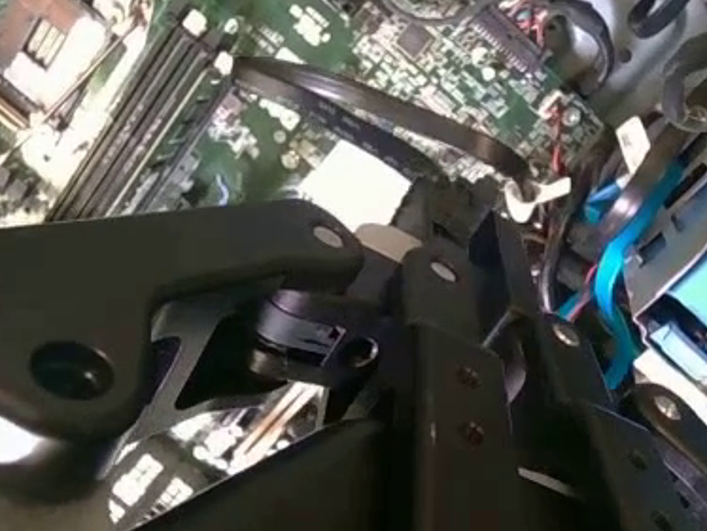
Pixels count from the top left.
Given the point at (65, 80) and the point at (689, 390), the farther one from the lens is the point at (65, 80).
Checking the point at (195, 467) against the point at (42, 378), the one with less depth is the point at (42, 378).
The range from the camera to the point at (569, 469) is 90 mm.
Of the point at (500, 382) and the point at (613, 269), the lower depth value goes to the point at (500, 382).
